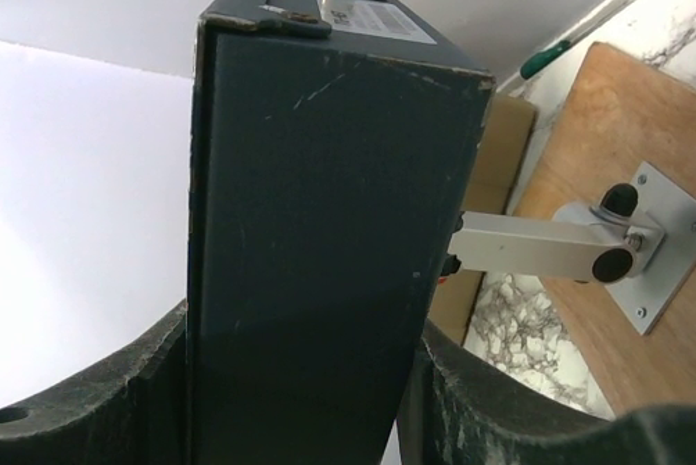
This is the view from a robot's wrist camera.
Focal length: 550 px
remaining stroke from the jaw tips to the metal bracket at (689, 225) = 6 inches
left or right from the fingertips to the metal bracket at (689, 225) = right
